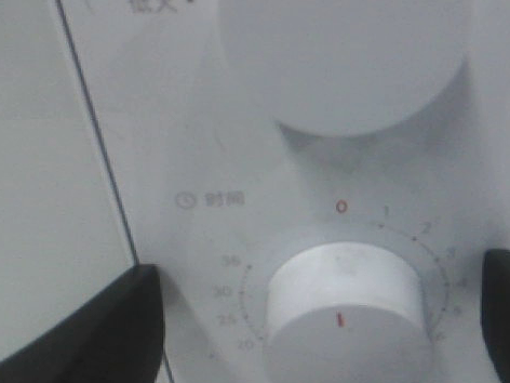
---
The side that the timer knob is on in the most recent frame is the right.
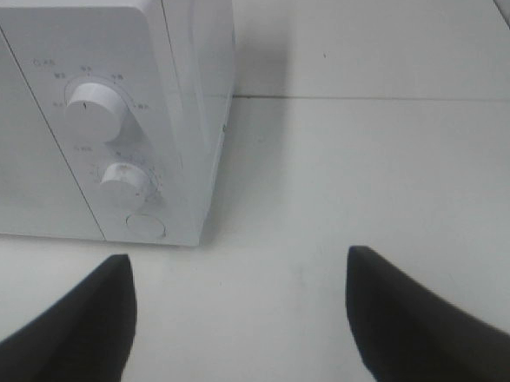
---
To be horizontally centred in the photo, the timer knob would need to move right.
